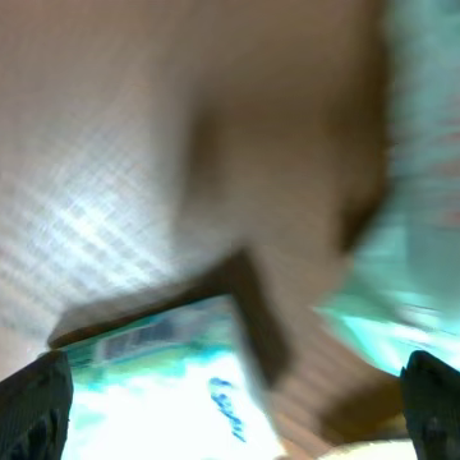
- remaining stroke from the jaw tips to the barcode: 3.6 centimeters.
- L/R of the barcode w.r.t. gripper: Left.
